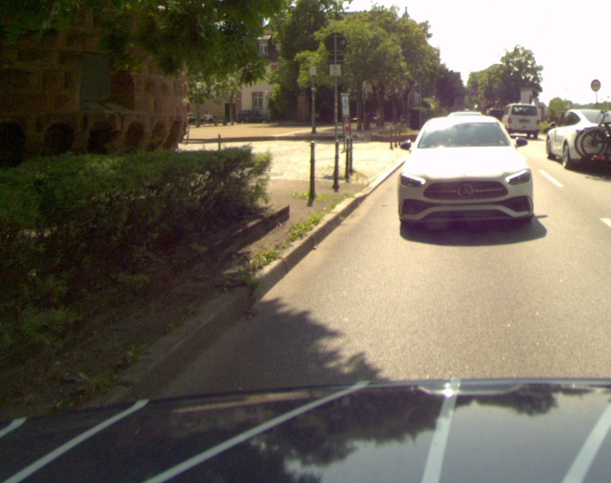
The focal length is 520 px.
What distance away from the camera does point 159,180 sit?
4964mm

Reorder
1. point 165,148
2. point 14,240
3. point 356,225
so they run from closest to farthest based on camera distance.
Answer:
point 14,240, point 356,225, point 165,148

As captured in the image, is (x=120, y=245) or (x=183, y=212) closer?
(x=120, y=245)

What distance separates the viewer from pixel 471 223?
20.5 feet

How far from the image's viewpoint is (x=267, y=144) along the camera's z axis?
25.8 metres

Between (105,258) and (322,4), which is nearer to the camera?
(105,258)

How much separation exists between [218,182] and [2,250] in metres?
2.51

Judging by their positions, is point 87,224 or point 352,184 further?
point 352,184

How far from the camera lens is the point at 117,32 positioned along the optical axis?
2.87 m

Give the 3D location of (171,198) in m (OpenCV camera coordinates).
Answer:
(-1.04, -0.39, 4.89)

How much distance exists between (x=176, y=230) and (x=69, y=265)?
123 cm

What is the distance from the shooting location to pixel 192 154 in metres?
22.4

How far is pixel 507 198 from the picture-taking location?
6153 millimetres

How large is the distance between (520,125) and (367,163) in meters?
14.0

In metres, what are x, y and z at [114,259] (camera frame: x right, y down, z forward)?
(-1.24, 0.07, 4.30)

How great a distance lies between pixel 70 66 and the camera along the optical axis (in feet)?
35.6

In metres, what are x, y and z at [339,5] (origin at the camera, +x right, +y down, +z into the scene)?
(3.08, -23.43, 50.50)

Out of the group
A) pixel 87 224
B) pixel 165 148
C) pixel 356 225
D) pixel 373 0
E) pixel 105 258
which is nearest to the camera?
pixel 87 224

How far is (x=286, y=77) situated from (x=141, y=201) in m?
46.5

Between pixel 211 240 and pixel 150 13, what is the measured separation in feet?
10.5

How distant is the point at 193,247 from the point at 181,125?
28.7ft

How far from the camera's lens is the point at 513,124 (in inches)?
1021

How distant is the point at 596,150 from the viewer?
10369 mm
